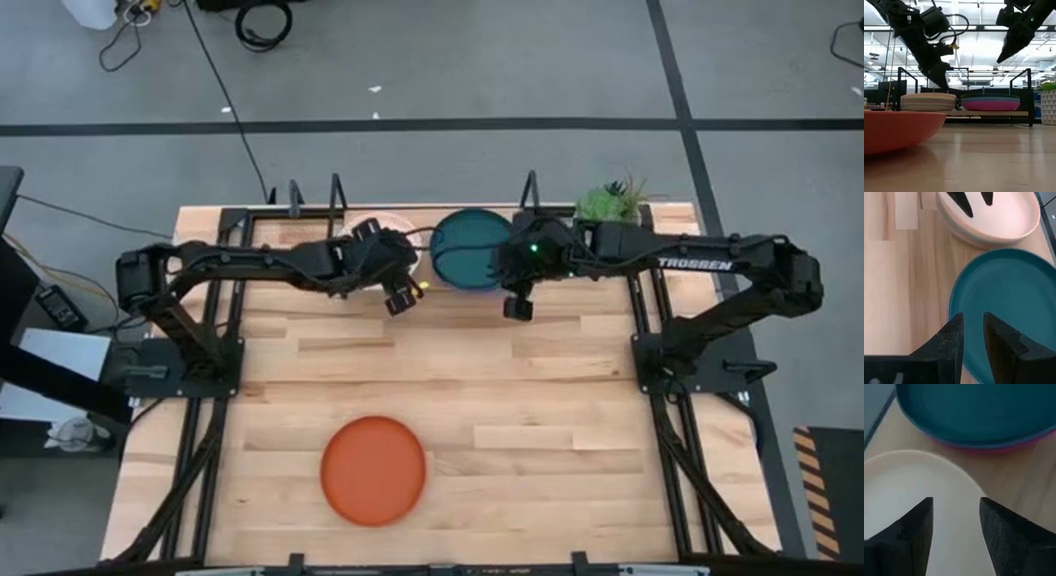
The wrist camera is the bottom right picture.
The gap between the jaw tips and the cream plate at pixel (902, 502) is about 4 inches.
